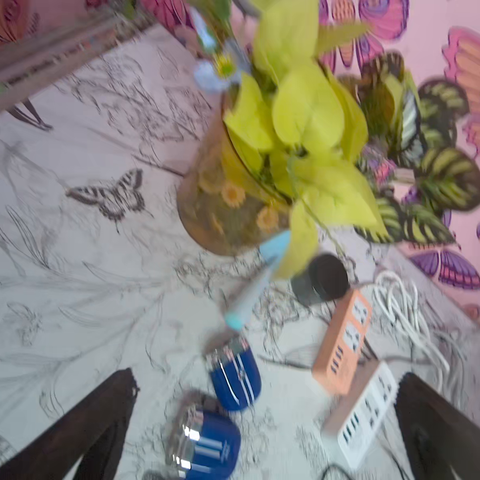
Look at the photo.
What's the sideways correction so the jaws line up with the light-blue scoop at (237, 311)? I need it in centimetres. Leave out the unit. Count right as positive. -3.7
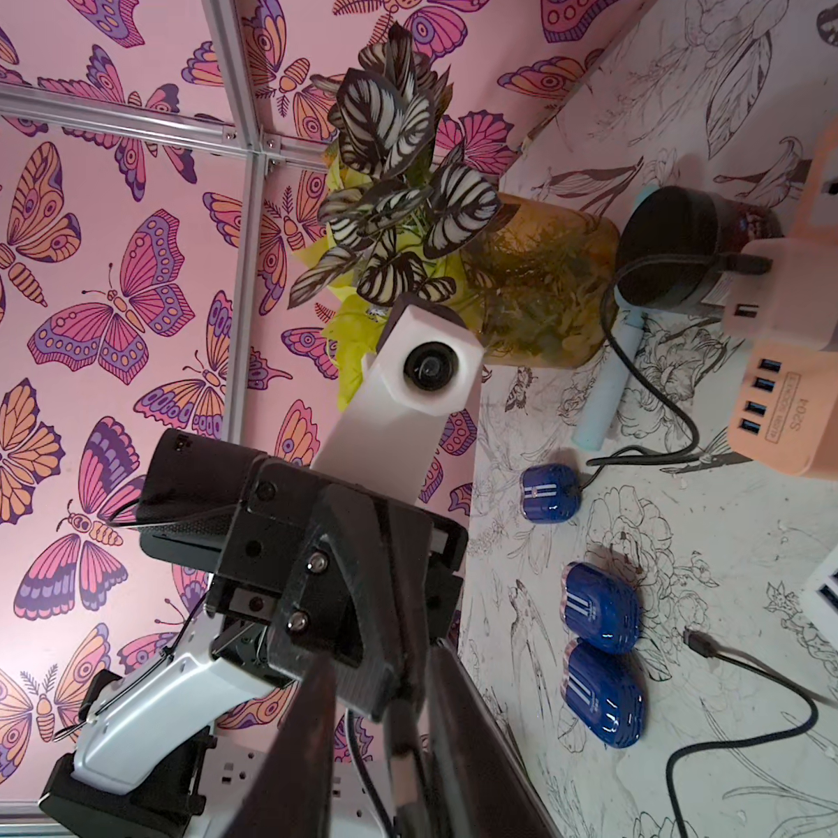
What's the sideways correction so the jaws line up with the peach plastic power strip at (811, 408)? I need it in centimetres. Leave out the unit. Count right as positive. 20.4
